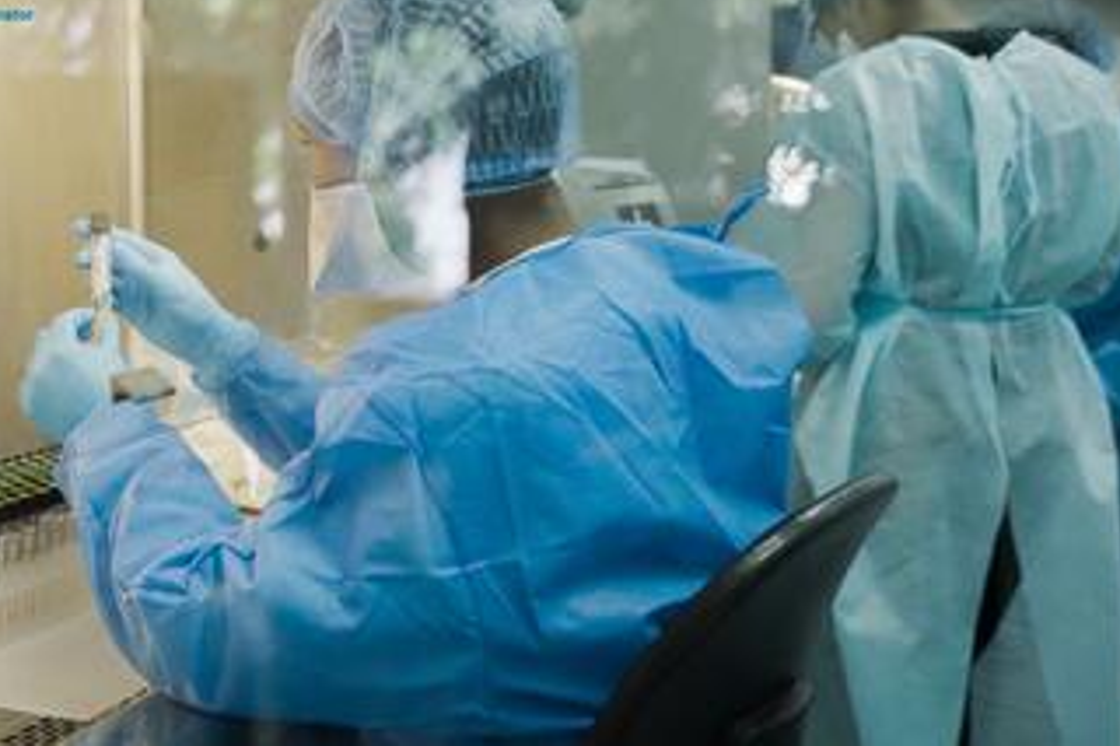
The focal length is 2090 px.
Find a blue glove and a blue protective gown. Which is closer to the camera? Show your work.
Blue glove: pixel (173, 306), depth ≈ 180.6 cm
Blue protective gown: pixel (460, 495), depth ≈ 161.3 cm
Depths: 161.3 < 180.6
Answer: blue protective gown
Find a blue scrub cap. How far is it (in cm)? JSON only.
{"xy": [442, 68], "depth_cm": 183.3}
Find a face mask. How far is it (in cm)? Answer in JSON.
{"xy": [355, 250], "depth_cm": 188.4}
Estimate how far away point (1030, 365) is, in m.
2.496
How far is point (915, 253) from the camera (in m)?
2.420
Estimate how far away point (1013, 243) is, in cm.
243.8
